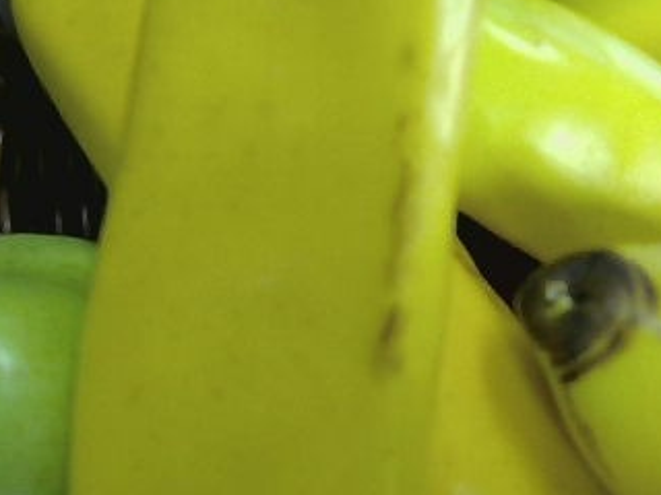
The z-distance from the camera to point 602,252 is 13 cm.
The depth of point 498,205 is 14 cm.
Seen from the camera, point 577,477 lies at a depth of 13 cm.
The z-distance from the camera to point 102,295 is 11 cm.
In camera coordinates, point 281,485 has a depth of 10 cm.
Point 333,351 is at a depth of 10 cm.
